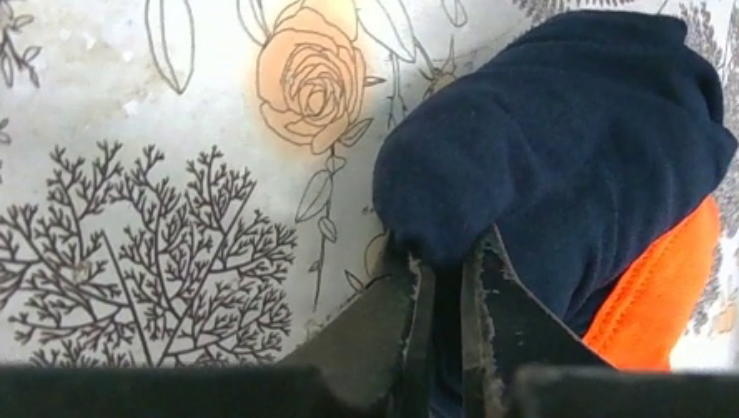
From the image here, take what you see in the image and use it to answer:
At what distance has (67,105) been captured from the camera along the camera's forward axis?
4.61 inches

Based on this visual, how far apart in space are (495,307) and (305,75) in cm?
6.8

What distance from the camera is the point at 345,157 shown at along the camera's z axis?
0.15m

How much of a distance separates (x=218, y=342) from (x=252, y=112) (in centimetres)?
4.3

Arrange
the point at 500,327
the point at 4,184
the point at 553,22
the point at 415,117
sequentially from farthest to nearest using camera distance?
the point at 553,22 > the point at 415,117 > the point at 4,184 > the point at 500,327

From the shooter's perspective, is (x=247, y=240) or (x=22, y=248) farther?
(x=247, y=240)

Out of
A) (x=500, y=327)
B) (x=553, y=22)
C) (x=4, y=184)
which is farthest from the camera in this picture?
(x=553, y=22)

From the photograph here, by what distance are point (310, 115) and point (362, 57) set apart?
18 millimetres

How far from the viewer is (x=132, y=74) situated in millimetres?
123

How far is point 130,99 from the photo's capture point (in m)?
0.12

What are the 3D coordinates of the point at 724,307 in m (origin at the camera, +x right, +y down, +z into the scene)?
(0.140, 0.039, 0.273)

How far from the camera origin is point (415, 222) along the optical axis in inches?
4.94

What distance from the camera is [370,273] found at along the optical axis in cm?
15.8

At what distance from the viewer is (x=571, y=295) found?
14.5cm

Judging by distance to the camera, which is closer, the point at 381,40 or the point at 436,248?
the point at 436,248

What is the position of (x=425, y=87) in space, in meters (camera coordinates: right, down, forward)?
(0.013, -0.028, 0.164)

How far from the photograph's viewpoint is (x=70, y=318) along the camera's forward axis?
0.395 feet

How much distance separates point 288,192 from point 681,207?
88mm

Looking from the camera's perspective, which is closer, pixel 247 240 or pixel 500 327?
pixel 500 327

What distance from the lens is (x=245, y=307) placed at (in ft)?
0.46

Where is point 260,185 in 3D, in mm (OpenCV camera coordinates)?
(-20, -5, 140)

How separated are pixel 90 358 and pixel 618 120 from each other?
11.0 cm

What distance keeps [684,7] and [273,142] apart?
0.17 meters
